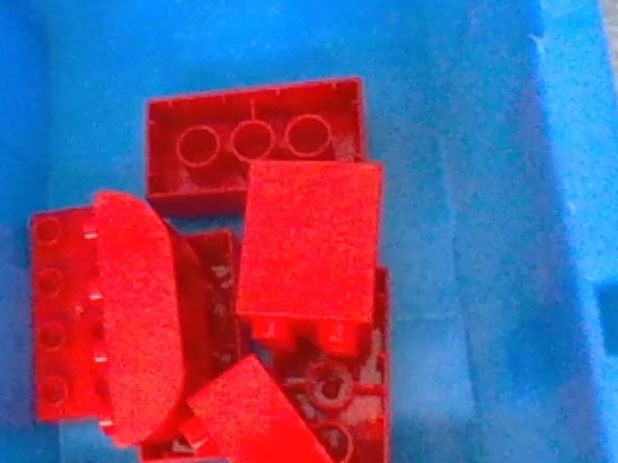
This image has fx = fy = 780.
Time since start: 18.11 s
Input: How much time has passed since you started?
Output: 18.11 s
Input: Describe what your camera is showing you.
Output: Several red plastic toy bricks are piled together on a blue surface that looks like the inside of a bin or tray. Some lie with their hollow undersides showing, and one has a rounded shape. The picture is a bit grainy.
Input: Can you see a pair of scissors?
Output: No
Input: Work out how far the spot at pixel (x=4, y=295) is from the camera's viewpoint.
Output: 0.208 m or so.
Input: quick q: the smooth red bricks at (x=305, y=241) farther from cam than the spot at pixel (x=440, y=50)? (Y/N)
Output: N.
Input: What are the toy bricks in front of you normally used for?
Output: Building things by snapping them together
